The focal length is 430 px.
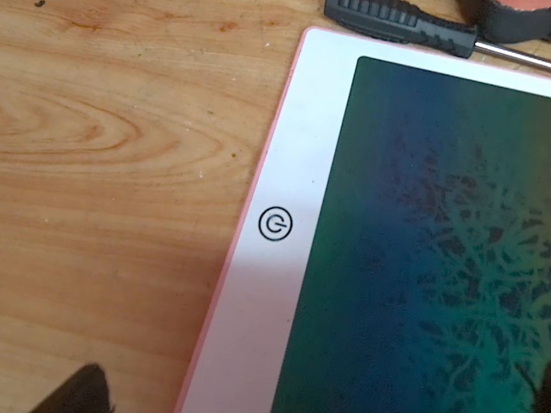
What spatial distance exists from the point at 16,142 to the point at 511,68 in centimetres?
22.3

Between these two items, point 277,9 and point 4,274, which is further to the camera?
point 277,9

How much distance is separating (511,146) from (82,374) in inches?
6.47

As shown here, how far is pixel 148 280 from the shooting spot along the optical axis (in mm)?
165

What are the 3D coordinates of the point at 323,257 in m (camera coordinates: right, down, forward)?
(0.018, 0.017, 0.159)

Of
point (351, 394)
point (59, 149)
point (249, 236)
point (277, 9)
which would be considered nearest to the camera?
point (351, 394)

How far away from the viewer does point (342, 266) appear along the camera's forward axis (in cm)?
15.7

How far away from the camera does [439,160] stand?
16.9cm

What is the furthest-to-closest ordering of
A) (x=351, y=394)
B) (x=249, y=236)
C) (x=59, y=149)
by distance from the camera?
1. (x=59, y=149)
2. (x=249, y=236)
3. (x=351, y=394)

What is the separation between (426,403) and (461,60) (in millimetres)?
136

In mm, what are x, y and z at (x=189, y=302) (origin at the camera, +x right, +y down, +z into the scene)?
(-29, 30, 161)

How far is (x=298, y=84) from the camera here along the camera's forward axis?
18.8 centimetres

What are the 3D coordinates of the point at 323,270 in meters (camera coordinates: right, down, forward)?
(0.018, 0.021, 0.158)

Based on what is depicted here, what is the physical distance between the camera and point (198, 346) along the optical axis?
0.153 m

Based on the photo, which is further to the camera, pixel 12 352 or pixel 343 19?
pixel 343 19

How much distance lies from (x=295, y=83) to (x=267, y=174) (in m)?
0.044

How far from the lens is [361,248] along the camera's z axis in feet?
0.523

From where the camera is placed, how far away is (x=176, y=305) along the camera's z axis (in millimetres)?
161

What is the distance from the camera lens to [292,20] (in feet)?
0.678

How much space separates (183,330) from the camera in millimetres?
158

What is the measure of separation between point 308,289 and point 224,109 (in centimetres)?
8.3

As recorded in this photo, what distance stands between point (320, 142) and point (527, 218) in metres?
0.086
